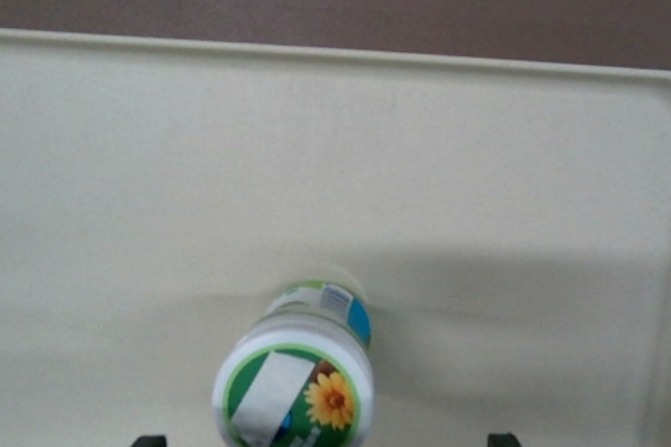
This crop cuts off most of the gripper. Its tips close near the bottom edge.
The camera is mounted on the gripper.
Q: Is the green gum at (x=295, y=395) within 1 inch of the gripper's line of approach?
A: Yes
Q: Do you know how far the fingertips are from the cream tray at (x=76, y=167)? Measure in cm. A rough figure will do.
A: About 18 centimetres
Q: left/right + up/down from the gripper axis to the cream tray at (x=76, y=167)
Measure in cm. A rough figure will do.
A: Left by 13 centimetres; up by 8 centimetres
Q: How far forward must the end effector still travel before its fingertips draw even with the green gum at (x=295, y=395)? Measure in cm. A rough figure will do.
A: About 3 centimetres
